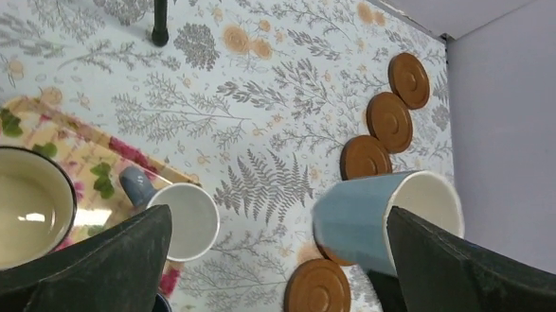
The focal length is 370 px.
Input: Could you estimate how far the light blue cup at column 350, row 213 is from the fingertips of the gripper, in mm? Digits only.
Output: 156
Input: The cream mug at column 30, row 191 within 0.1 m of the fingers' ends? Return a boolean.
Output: false
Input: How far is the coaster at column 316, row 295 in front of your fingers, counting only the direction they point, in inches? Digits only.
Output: 4.3
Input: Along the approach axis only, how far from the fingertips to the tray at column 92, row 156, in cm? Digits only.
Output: 16.5
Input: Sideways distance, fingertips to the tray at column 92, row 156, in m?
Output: left by 0.191
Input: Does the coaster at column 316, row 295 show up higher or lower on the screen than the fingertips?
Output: lower
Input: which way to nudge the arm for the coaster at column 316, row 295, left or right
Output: right
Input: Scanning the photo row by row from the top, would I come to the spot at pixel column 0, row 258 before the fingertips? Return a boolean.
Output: false
